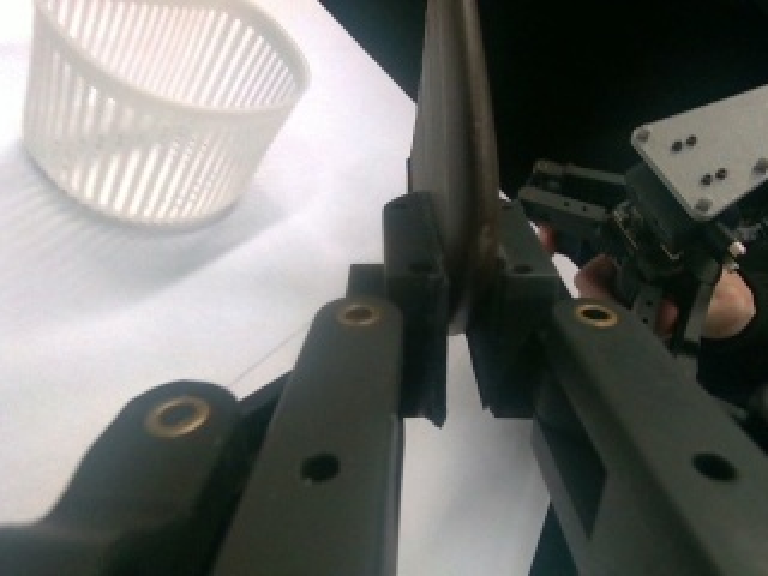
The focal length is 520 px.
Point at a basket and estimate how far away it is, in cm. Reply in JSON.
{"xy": [162, 109], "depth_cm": 22.3}
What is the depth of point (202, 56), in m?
0.32
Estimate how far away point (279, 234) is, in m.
0.35
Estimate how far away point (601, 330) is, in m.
0.08
